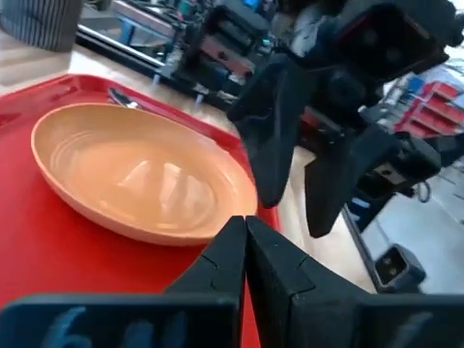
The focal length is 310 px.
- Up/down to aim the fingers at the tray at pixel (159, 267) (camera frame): down
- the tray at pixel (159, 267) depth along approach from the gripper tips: 12 cm
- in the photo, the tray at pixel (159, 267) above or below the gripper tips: below
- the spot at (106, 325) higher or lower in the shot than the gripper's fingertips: lower
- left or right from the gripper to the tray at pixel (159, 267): left
